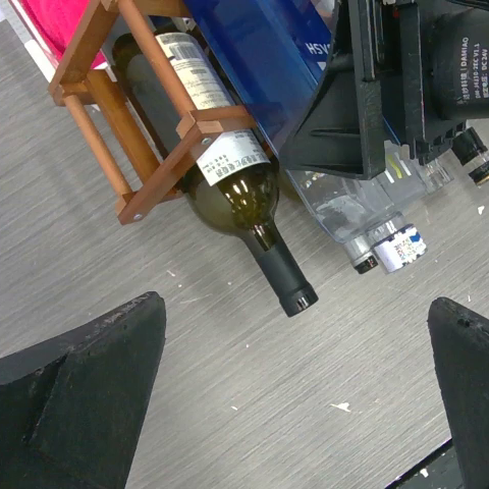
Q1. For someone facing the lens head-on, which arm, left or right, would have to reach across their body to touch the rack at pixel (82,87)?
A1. left

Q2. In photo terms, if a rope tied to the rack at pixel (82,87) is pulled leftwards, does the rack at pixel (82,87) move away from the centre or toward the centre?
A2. away from the centre

